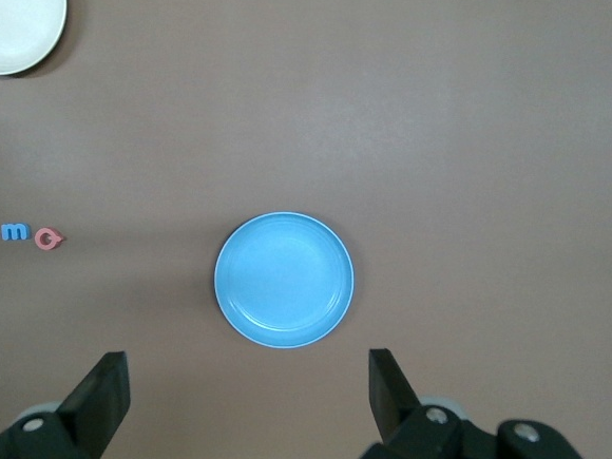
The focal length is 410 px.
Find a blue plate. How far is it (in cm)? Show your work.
Location: (285, 273)
Opposite edges: (214, 280), (352, 280)
Apparent size = 352 - 214 = 138 px
Actual size: about 19.6 cm
Depth = focal length * actual size / apparent size = 410 * 19.6 / 138 = 58.2 cm
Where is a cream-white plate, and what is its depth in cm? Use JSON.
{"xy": [1, 0], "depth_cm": 56.8}
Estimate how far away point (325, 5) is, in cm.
56.5
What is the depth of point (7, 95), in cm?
58.3
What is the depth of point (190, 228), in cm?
59.6
